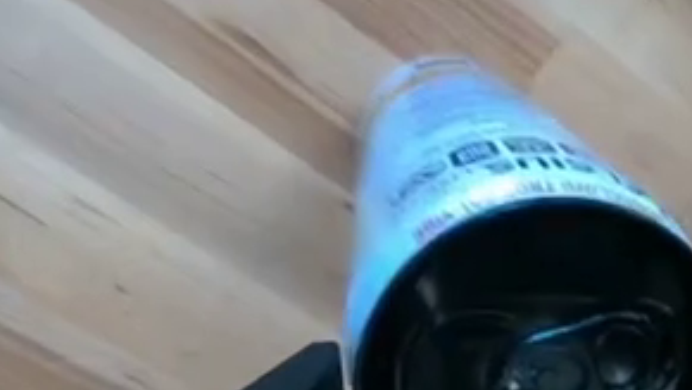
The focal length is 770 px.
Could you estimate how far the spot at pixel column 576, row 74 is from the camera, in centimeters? About 24.7 cm from the camera.
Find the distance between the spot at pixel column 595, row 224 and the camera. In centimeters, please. 10.1 cm, roughly.
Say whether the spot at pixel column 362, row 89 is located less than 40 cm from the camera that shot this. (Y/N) Y
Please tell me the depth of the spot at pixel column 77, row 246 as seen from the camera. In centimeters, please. Somewhere near 26.3 cm.
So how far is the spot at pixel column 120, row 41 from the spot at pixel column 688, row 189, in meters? It's about 0.190 m.
